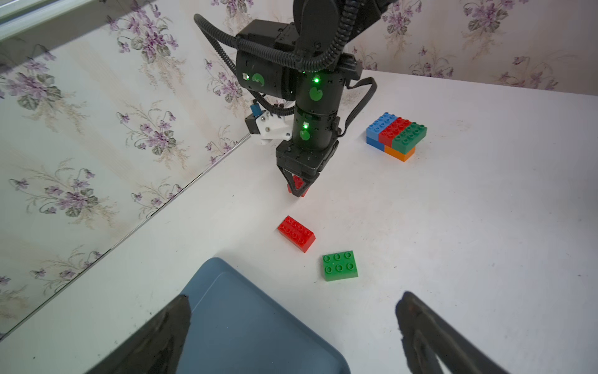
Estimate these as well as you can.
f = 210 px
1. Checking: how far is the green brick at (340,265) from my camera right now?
From where the picture was taken, the green brick at (340,265) is about 0.312 meters away.
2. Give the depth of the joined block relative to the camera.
Relative to the camera, the joined block sits at a depth of 0.421 meters.
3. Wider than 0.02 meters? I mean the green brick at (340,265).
Yes.
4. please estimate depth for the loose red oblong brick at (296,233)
In this image, the depth of the loose red oblong brick at (296,233) is roughly 0.365 meters.
